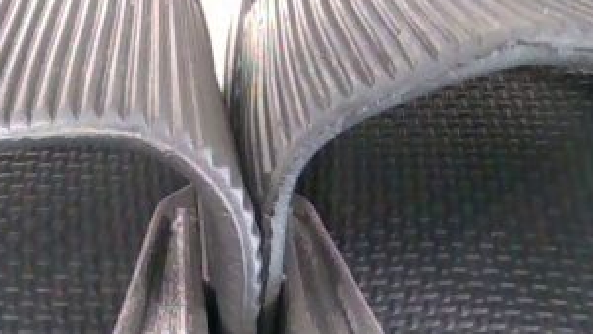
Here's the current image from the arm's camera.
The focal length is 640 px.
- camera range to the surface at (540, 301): 13.1 centimetres.
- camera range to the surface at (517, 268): 13.4 centimetres.
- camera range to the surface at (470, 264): 13.2 centimetres.
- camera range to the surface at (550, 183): 14.3 centimetres.
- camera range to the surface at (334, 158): 13.3 centimetres.
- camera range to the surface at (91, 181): 11.8 centimetres.
